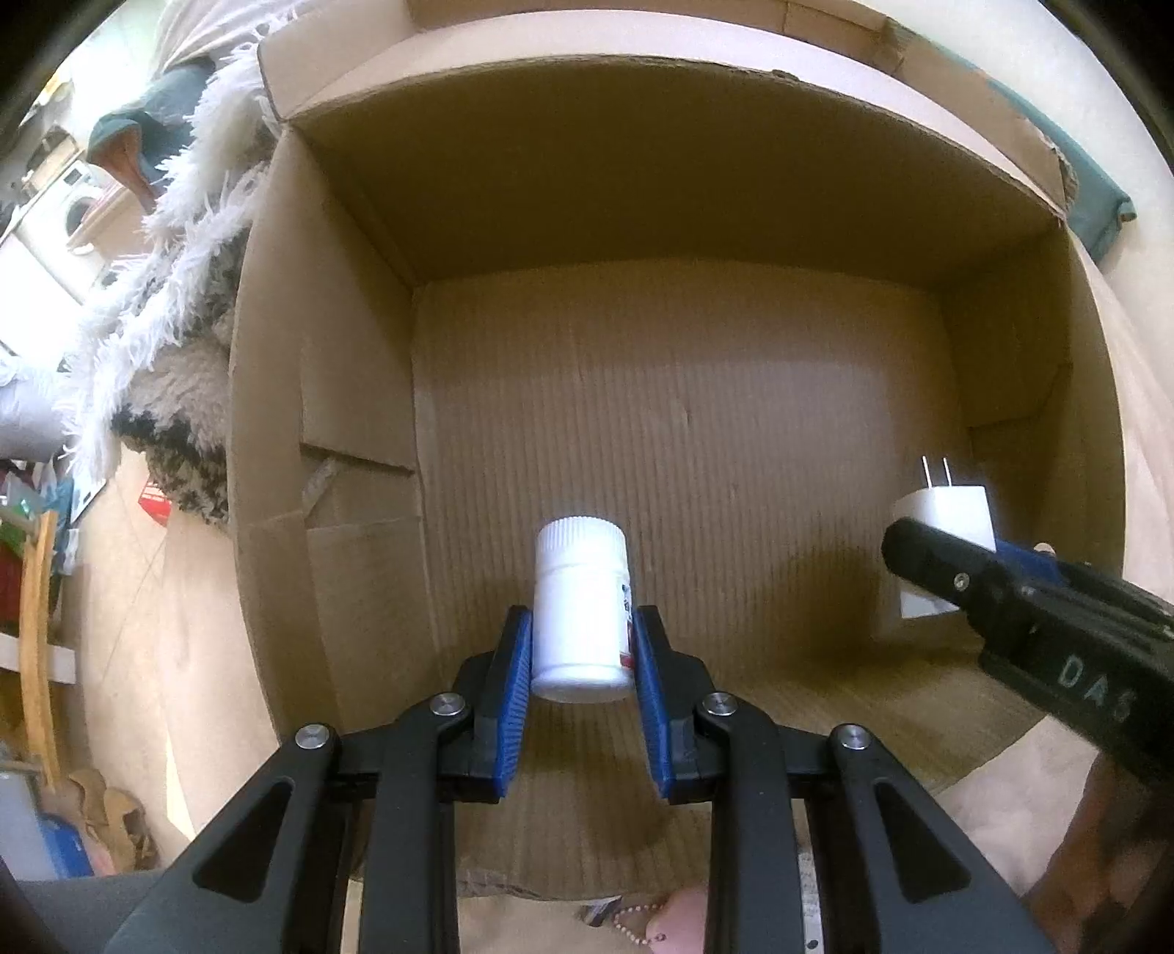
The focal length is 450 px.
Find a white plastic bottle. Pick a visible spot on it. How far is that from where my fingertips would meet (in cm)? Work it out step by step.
Where the fingertips would meet: at (582, 616), depth ~ 13.1 cm
White plastic bottle: at (582, 609), depth ~ 10.3 cm
Forward = object depth - fingertip depth = 10.3 - 13.1 = -2.8 cm
Right of the fingertips ~ 0.0 cm
Down from the fingertips ~ -0.9 cm
Total distance = sqrt(forward**2 + right**2 + down**2) = sqrt((-2.8)**2 + 0.0**2 + (-0.9)**2) = 2.9 cm
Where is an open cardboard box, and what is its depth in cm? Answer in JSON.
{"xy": [684, 411], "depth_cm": 16.6}
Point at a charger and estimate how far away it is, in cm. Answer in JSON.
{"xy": [946, 514], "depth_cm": 10.9}
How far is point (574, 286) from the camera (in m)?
0.164
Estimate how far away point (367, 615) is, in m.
0.108
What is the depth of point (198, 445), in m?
0.130
